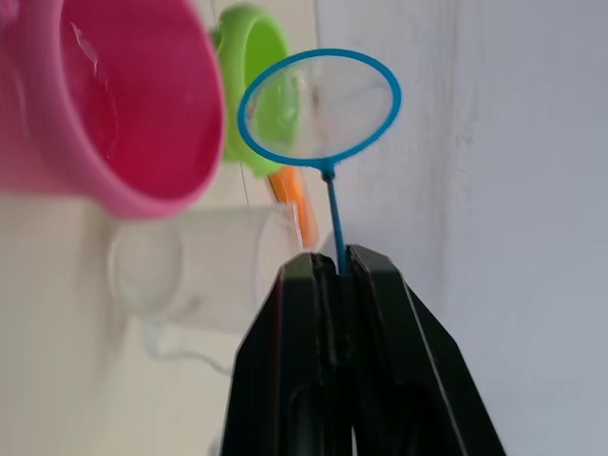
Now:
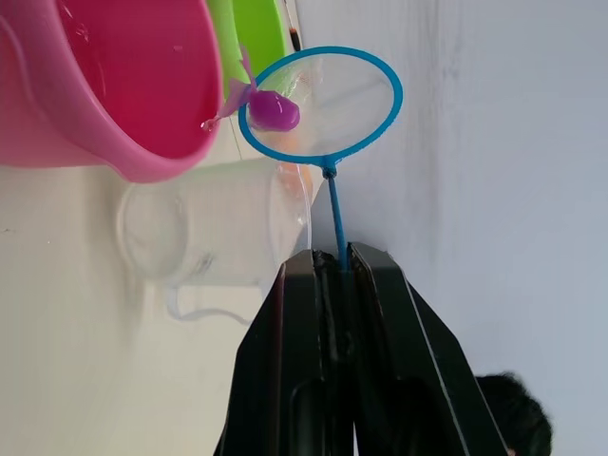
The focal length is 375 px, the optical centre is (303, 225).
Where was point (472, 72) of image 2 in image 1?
[485, 139]
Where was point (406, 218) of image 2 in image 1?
[416, 278]
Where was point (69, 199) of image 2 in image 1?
[65, 232]
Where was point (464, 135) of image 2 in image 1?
[477, 199]
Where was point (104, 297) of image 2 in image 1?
[85, 331]
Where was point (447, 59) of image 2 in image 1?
[461, 125]
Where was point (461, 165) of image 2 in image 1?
[473, 229]
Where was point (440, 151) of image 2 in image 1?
[452, 213]
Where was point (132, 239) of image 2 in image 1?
[123, 275]
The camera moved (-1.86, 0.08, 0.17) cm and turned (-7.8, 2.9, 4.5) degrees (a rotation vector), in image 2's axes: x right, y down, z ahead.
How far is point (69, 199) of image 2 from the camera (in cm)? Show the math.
Match in image 1: (65, 232)
Lens distortion: small
Without the rotation = (65, 232) rotated by (7.8, -2.9, -4.5) degrees = (36, 200)
Disparity in x = 36 - 69 = -33 px
Pixels from centre = 36 - 303 = -267 px
Depth = (focal length × move right - pixels from centre × move ahead) / disparity = (375 × (-1.86) - (-267) × 0.17) / (-33) = (-697.5 - (-45.39)) / (-33) = -652.11 / (-33) = 19.8 cm
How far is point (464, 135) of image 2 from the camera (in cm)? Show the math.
Match in image 1: (477, 199)
Lens distortion: small
Without the rotation = (477, 199) rotated by (7.8, -2.9, -4.5) degrees = (453, 135)
Disparity in x = 453 - 464 = -11 px
Pixels from centre = 453 - 303 = 150 px
Depth = (focal length × move right - pixels from centre × move ahead) / disparity = (375 × (-1.86) - 150 × 0.17) / (-11) = (-697.5 - 25.5) / (-11) = -723 / (-11) = 65.7 cm
